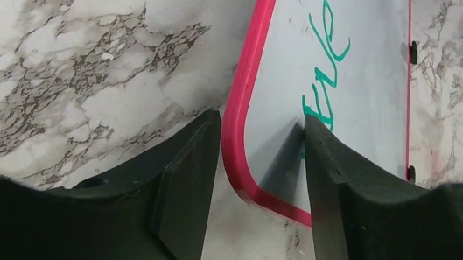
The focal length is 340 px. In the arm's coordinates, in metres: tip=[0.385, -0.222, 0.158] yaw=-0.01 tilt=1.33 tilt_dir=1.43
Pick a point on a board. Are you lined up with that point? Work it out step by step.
Board: pixel (326, 51)
Going straight down, the gripper lands at: (258, 124)
Gap right in the image ≈ 0.037 m
Gap up in the image ≈ 0.044 m
Image right, in the arm's axes = (cos(yaw), sin(yaw)) = (cos(-0.01), sin(-0.01)) = (1.000, -0.010)
Image up, in the arm's axes = (-sin(yaw), cos(yaw)) = (0.010, 1.000)
Move = gap right × image right + gap up × image up = 0.037 × (1.000, -0.010) + 0.044 × (0.010, 1.000) = (0.037, 0.044) m
Goal = tip + move = (0.385, -0.222) + (0.037, 0.044) = (0.422, -0.178) m
Distance to move = √(0.037² + 0.044²) = 0.057 m
Lined up (within 0.02 m)? 0.057 ≥ 0.02, so no
